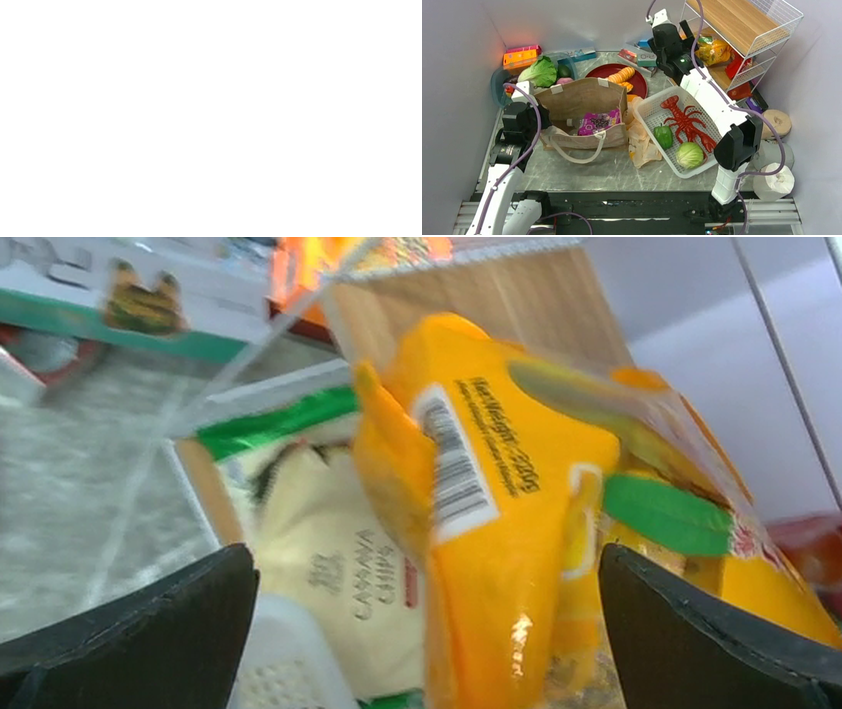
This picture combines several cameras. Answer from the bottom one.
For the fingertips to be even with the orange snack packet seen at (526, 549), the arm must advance 0.6 centimetres.
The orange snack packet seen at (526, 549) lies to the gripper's right.
